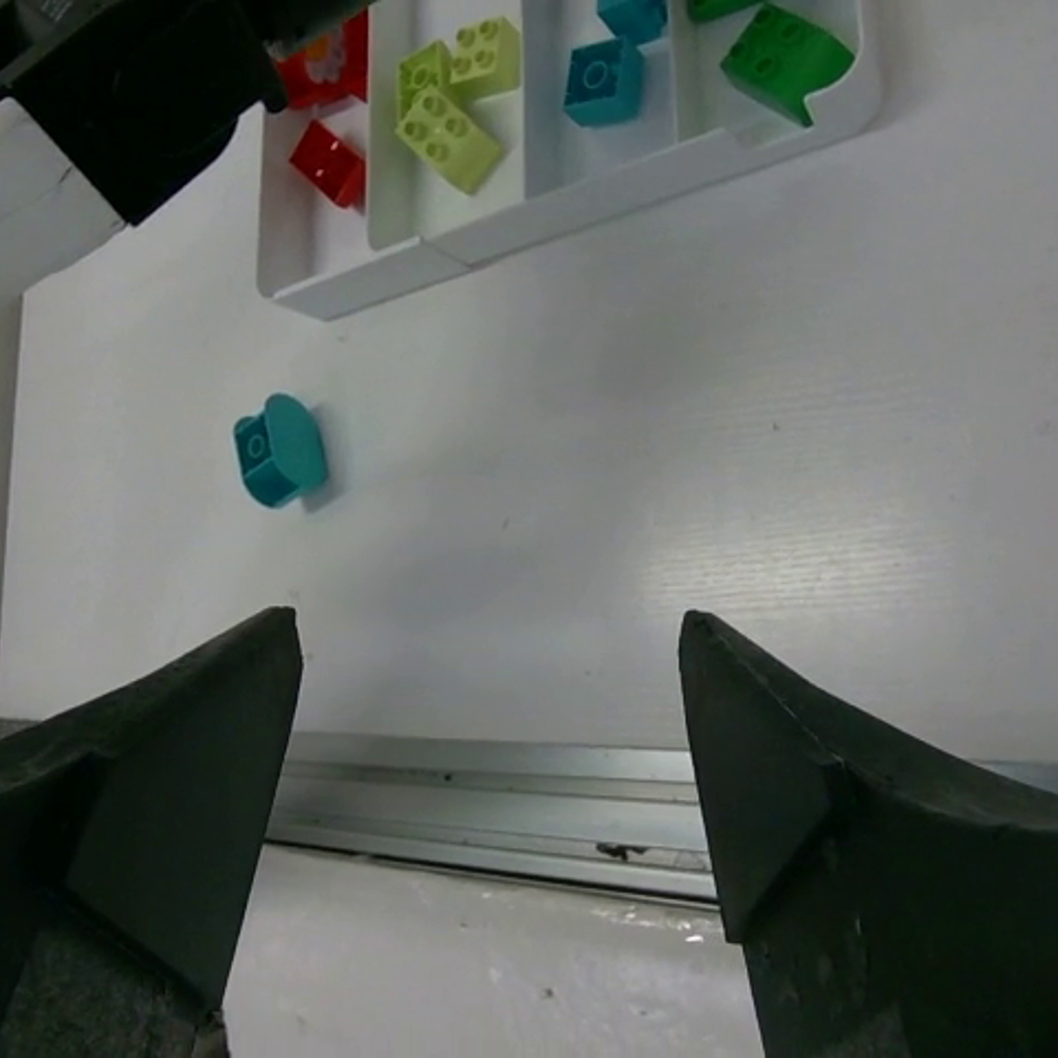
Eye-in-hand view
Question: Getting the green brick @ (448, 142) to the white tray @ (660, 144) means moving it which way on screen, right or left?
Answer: right

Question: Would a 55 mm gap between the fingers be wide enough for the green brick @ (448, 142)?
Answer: yep

